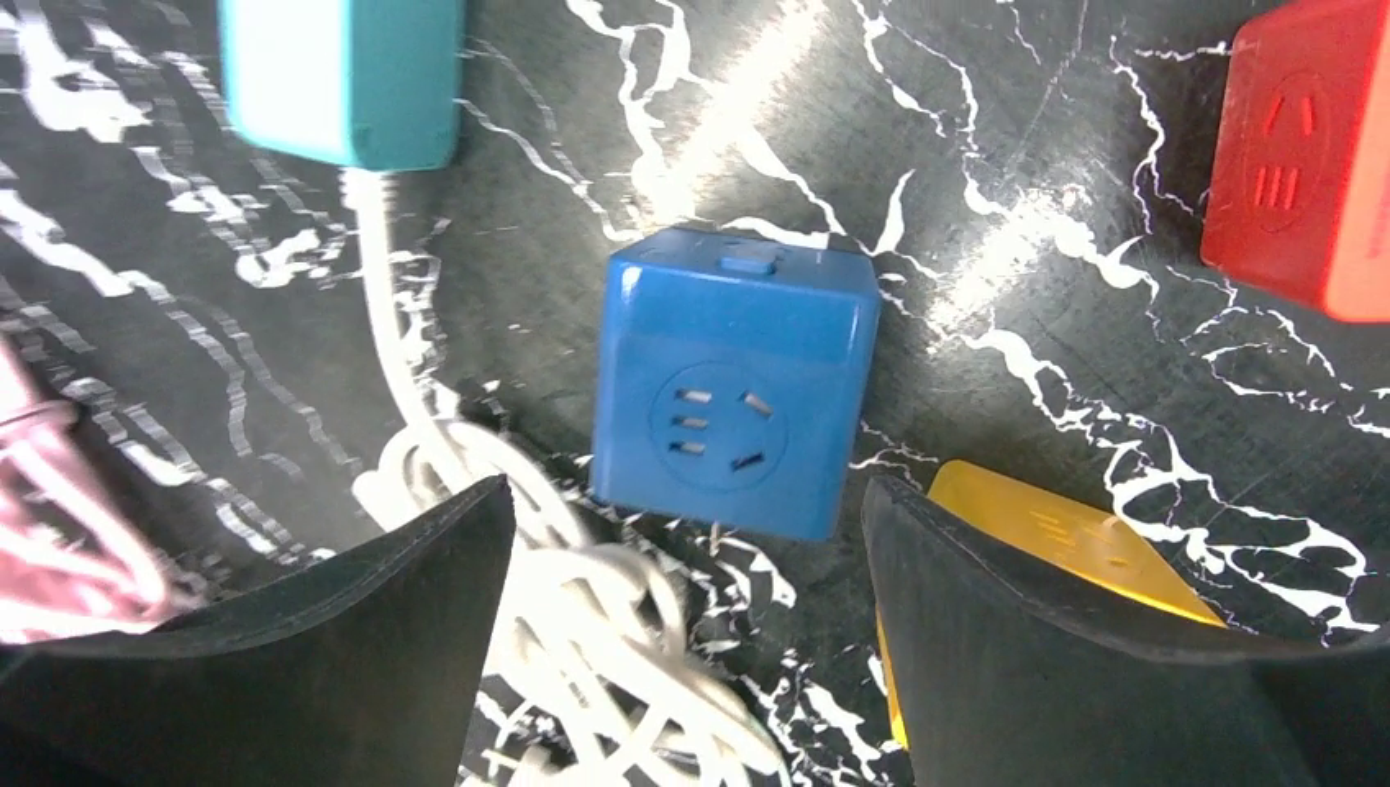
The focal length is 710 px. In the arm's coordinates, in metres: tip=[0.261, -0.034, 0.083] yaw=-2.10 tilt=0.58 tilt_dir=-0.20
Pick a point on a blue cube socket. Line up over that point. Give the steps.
Blue cube socket: pixel (731, 402)
Going straight down, the gripper lands at: (701, 461)
Offset right in the picture ~ 0.007 m
Offset up in the picture ~ 0.016 m
Picture right, in the arm's axes = (cos(yaw), sin(yaw)) = (cos(-2.10), sin(-2.10)) = (-0.505, -0.863)
Picture up, in the arm's axes = (-sin(yaw), cos(yaw)) = (0.863, -0.505)
Move = offset right * picture right + offset up * picture up = 0.007 * (-0.505, -0.863) + 0.016 * (0.863, -0.505) = (0.010, -0.014) m
Target = tip + move = (0.261, -0.034) + (0.010, -0.014) = (0.271, -0.048) m
Length of the move = sqrt(0.010**2 + (-0.014)**2) = 0.017 m
Already lined up (within 0.02 m)? 0.017 < 0.02, so yes
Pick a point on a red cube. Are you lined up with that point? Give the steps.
Red cube: pixel (1303, 156)
Going straight down, the gripper lands at: (701, 461)
Offset right in the picture ~ 0.117 m
Offset up in the picture ~ 0.067 m
Picture right, in the arm's axes = (cos(yaw), sin(yaw)) = (cos(-2.10), sin(-2.10)) = (-0.505, -0.863)
Picture up, in the arm's axes = (-sin(yaw), cos(yaw)) = (0.863, -0.505)
Move = offset right * picture right + offset up * picture up = 0.117 * (-0.505, -0.863) + 0.067 * (0.863, -0.505) = (-0.001, -0.135) m
Target = tip + move = (0.261, -0.034) + (-0.001, -0.135) = (0.260, -0.169) m
Length of the move = sqrt((-0.001)**2 + (-0.135)**2) = 0.135 m
Lined up (within 0.02 m)? 0.135 >= 0.02, so no
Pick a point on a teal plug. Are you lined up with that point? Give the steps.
Teal plug: pixel (341, 74)
Going straight down, the gripper lands at: (701, 461)
Offset right in the picture ~ -0.084 m
Offset up in the picture ~ 0.085 m
Picture right, in the arm's axes = (cos(yaw), sin(yaw)) = (cos(-2.10), sin(-2.10)) = (-0.505, -0.863)
Picture up, in the arm's axes = (-sin(yaw), cos(yaw)) = (0.863, -0.505)
Move = offset right * picture right + offset up * picture up = -0.084 * (-0.505, -0.863) + 0.085 * (0.863, -0.505) = (0.116, 0.030) m
Target = tip + move = (0.261, -0.034) + (0.116, 0.030) = (0.377, -0.004) m
Length of the move = sqrt(0.116**2 + 0.030**2) = 0.120 m
Lined up (within 0.02 m)? 0.120 >= 0.02, so no
